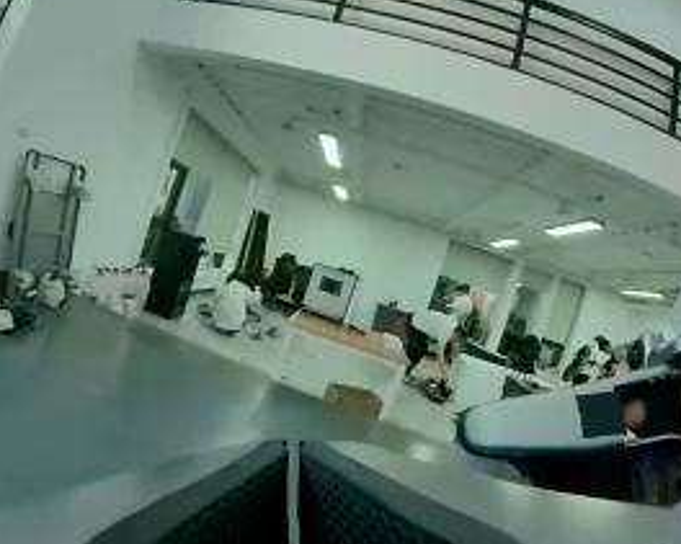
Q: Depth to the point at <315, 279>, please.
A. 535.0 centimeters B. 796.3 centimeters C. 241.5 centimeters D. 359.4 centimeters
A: D
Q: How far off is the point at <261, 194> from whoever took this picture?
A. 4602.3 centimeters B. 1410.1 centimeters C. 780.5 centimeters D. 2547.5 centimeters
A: C
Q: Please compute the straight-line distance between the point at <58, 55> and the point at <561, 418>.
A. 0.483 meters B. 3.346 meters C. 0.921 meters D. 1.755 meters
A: B
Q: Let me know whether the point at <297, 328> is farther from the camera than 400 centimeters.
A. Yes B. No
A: B
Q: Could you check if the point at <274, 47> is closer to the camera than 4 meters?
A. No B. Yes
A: B
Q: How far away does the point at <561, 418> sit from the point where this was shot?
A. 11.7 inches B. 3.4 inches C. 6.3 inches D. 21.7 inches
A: C
